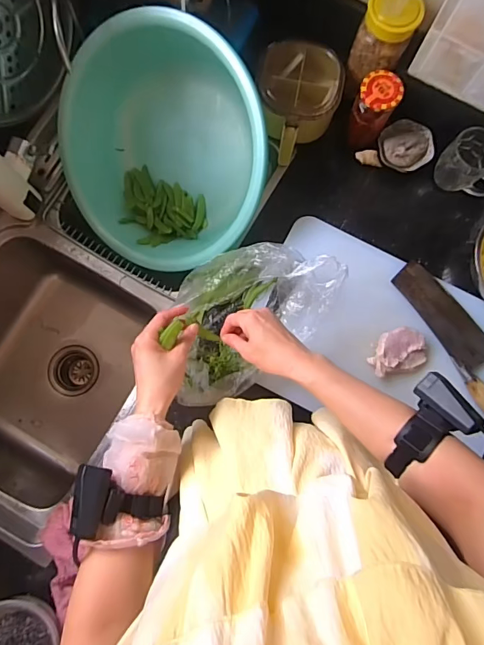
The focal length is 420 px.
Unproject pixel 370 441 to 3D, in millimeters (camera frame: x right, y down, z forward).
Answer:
(140, 130, 463)

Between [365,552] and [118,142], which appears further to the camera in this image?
[118,142]

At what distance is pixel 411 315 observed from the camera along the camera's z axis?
0.703 meters

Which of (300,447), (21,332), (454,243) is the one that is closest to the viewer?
(300,447)

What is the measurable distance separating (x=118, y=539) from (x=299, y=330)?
0.393 m

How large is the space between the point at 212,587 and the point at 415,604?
128mm

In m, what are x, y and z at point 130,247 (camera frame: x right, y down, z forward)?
(-0.203, -0.136, 0.768)

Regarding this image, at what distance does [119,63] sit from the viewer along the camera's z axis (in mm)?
713

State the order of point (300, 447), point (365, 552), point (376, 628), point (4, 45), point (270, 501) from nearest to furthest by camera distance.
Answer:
point (376, 628), point (365, 552), point (270, 501), point (300, 447), point (4, 45)

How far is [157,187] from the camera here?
32.15 inches

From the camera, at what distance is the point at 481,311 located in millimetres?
748

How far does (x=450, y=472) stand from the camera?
0.405m

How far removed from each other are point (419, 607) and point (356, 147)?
68.2 cm

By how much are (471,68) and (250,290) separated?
458 millimetres

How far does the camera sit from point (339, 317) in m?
0.755

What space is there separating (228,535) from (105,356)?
0.696 metres

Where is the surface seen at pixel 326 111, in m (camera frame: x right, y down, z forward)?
(0.138, -0.347, 0.694)

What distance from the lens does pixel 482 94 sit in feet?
2.109

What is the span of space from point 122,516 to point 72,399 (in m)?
0.537

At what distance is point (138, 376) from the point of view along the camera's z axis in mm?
530

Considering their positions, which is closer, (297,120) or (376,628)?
(376,628)

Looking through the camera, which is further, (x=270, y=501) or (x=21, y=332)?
(x=21, y=332)

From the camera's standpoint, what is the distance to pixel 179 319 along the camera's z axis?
551 mm
